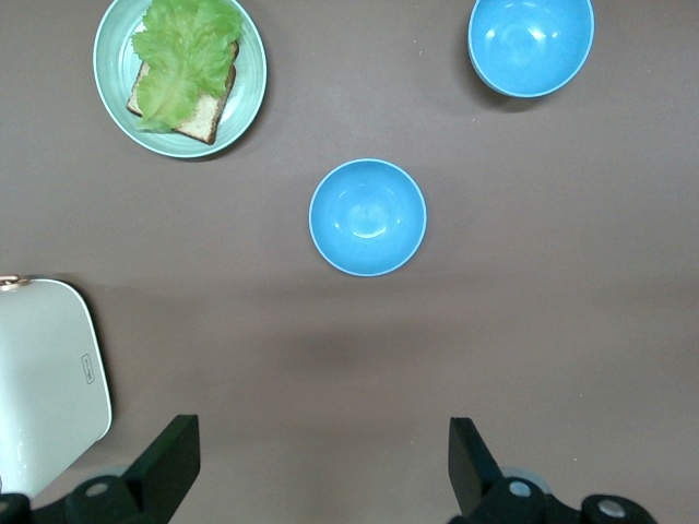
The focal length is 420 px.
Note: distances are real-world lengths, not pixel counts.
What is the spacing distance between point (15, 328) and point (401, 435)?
0.476m

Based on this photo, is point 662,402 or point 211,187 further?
point 662,402

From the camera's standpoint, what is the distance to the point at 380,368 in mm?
570

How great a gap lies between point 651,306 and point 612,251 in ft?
0.307

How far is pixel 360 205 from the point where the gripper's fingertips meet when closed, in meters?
0.384

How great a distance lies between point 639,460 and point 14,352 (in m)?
0.784

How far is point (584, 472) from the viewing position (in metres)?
0.593

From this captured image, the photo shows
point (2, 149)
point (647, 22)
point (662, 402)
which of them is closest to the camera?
point (647, 22)

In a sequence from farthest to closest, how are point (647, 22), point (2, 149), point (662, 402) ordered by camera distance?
point (662, 402)
point (2, 149)
point (647, 22)

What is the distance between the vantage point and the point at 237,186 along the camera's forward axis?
53.2 centimetres

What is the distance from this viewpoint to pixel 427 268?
1.792 ft

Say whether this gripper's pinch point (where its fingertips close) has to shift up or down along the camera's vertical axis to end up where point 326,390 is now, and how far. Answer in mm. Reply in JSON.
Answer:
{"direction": "down", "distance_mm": 106}

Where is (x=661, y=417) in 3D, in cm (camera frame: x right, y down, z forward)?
(42.5, 20.8, 57.8)

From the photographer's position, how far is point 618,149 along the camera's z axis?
0.518 metres

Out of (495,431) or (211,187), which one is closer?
(211,187)

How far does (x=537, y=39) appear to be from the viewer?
49.2 centimetres

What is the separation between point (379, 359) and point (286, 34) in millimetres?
424

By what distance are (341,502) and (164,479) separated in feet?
1.839

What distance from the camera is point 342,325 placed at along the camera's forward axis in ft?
1.841

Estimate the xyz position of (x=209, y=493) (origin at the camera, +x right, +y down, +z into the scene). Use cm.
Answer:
(-20.8, 33.0, 60.9)

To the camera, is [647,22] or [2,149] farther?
[2,149]

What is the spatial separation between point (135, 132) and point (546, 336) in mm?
581

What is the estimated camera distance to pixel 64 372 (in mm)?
491

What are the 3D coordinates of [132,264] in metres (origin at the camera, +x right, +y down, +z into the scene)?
(-0.288, -0.003, 0.551)

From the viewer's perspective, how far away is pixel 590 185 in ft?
1.724

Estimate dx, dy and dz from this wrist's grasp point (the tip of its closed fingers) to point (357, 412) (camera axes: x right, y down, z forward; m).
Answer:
(0.017, 0.138, 0.417)

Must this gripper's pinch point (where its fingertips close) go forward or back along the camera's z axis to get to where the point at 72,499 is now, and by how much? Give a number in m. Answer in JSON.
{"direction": "back", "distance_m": 0.064}
